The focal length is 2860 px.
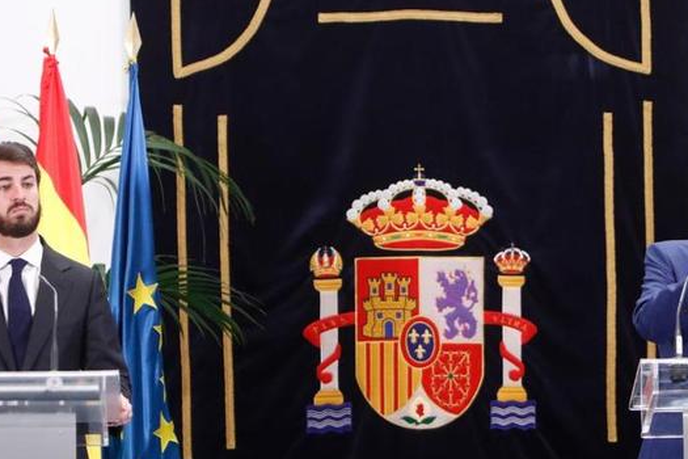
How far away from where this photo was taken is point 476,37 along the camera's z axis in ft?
37.2

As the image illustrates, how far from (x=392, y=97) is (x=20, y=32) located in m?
1.49

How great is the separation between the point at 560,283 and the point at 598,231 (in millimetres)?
256

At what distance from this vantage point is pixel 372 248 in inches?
443

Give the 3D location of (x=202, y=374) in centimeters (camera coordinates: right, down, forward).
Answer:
(-55, 57, 1120)

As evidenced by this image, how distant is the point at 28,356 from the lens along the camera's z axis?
7630mm

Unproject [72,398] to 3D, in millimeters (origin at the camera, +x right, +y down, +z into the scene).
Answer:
(-623, 387, 6586)

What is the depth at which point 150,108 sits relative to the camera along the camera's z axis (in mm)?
11210

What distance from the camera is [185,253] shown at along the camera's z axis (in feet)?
36.7

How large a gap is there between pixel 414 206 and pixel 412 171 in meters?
0.14

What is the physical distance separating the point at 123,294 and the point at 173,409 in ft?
4.88

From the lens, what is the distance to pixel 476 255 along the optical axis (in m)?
11.3

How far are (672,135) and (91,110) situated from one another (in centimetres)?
235

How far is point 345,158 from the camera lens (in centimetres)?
1124

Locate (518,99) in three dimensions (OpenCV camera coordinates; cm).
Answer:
(69, -52, 1132)

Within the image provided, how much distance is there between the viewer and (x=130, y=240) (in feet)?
32.2

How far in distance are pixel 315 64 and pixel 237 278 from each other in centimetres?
90

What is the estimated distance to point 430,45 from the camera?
11.3 m
